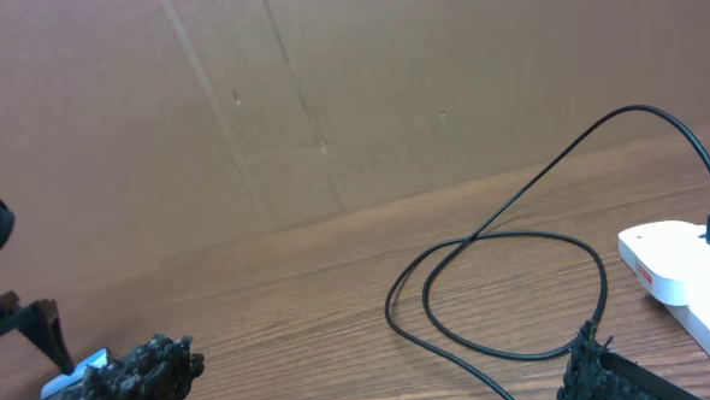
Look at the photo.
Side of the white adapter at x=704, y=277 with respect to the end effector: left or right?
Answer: right
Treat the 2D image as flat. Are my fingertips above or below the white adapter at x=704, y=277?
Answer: below
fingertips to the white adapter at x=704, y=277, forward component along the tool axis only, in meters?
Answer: 0.148 m
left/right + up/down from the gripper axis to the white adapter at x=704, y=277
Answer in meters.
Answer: right by 0.216 m, then down by 0.074 m
